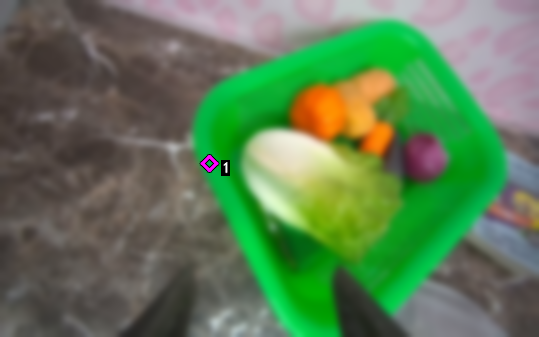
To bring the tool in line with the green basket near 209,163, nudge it left.
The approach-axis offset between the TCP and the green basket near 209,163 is 10.4 centimeters.
